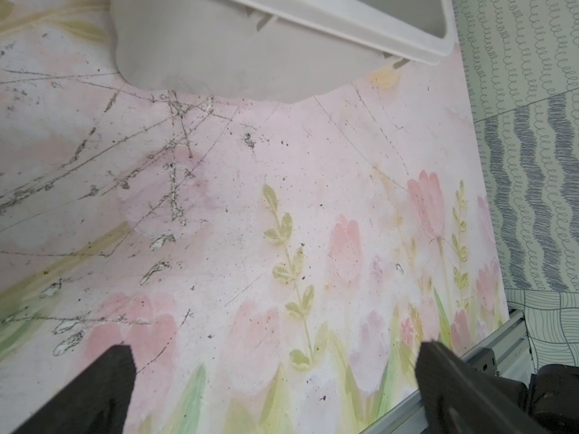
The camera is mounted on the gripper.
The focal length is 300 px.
Q: The spot at pixel x=18, y=373 or the spot at pixel x=350, y=341, which one's closer?
A: spot at pixel x=18, y=373
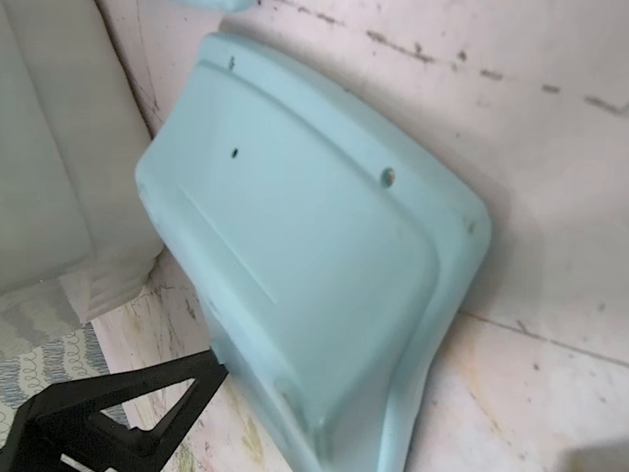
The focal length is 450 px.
Q: The spot at pixel x=103, y=210 or the spot at pixel x=541, y=281, which one's closer?
A: spot at pixel x=541, y=281
